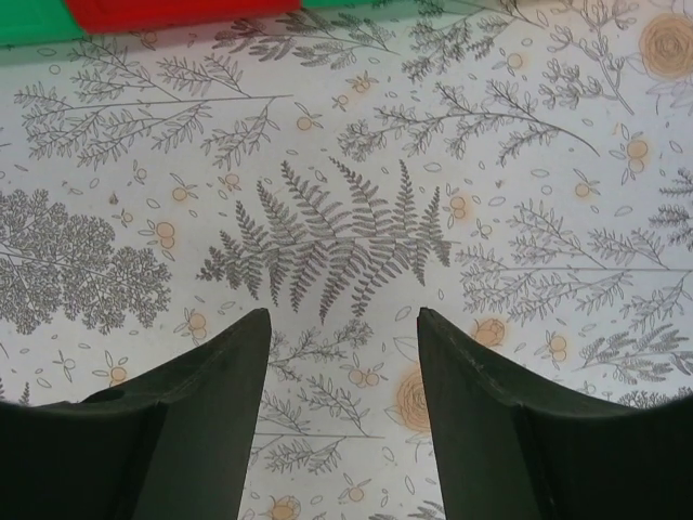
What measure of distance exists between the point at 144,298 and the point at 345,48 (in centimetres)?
19.8

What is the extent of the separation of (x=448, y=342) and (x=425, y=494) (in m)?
0.207

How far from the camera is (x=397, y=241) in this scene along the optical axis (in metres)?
0.263

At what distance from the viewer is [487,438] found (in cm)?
7.8

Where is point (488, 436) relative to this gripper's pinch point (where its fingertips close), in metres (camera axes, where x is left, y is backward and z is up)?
(-0.027, 0.072, -0.012)

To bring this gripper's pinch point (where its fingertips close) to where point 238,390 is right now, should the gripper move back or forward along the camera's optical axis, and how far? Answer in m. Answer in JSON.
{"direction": "back", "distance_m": 0.041}

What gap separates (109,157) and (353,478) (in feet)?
0.827

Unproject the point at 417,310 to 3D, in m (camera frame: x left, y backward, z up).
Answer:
(-0.044, -0.265, -0.028)

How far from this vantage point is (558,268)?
264 mm

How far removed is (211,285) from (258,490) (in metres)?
0.134

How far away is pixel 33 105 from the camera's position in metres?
0.258

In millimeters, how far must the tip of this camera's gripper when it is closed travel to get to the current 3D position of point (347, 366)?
125

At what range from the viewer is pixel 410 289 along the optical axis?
264mm

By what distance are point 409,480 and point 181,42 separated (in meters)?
0.308

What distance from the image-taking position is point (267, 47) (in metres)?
0.257

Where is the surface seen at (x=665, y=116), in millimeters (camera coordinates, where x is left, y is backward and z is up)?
(-197, -260, 92)

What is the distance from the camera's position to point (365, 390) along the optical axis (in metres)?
0.267

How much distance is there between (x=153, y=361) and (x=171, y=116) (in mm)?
152

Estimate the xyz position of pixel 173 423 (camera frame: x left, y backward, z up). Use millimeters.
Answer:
(28, -69, -26)

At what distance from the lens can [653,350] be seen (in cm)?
26.7

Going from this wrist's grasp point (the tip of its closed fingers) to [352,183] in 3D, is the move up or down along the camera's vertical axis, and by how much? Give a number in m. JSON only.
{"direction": "up", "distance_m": 0.069}

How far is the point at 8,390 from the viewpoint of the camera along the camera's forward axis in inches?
10.49
